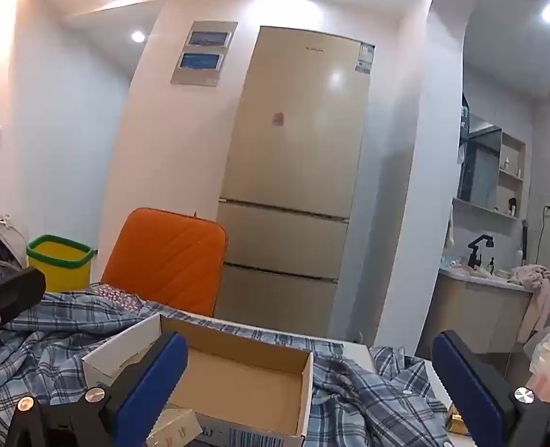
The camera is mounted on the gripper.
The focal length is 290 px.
### Find the distance between the spot at pixel (x=522, y=52) and the camera. (Unit: centimeters) Digits only.
114.5

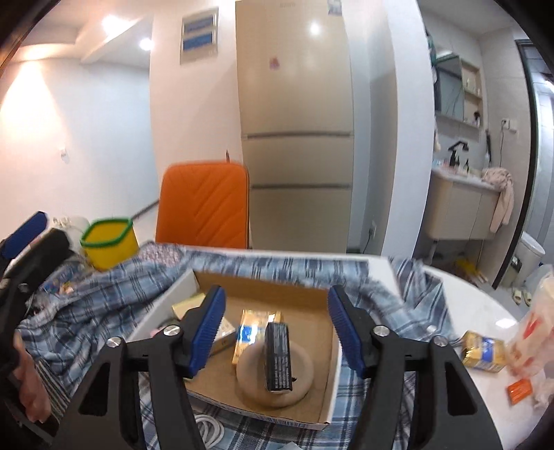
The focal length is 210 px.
### Find the distance between the spot at pixel (x=376, y=274) and the camera. (Unit: centimeters) Digits only.
36.7

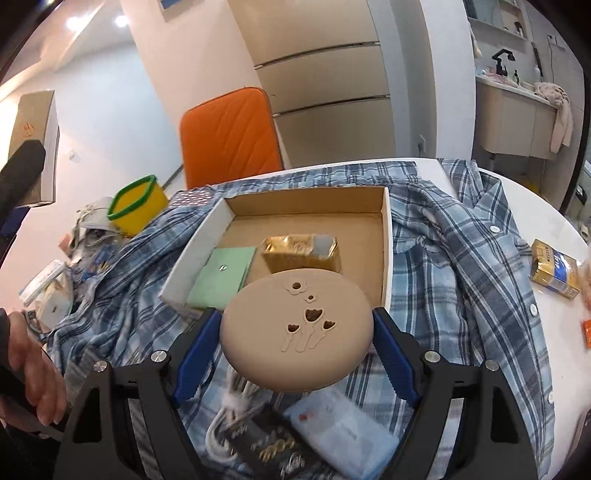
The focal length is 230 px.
### Find the distance between the spot at pixel (x=140, y=156) and the camera. (Unit: centimeters) Digits only.
222.5

